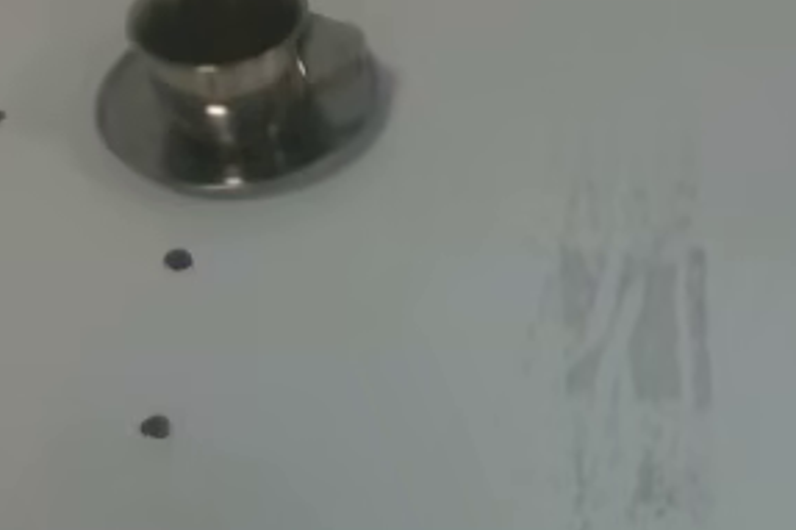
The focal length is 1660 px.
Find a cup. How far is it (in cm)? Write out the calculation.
Location: (220, 26)
Endpoints: (135, 48), (302, 55)
Apparent size = √((302 − 135)² + (55 − 48)²) = 167 px
True size ≈ 5.2 cm
Depth = focal length × true size / apparent size = 1660 × 5.2 / 167 = 51.7 cm
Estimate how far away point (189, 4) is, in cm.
55.2
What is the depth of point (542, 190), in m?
0.535
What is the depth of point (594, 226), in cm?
52.3
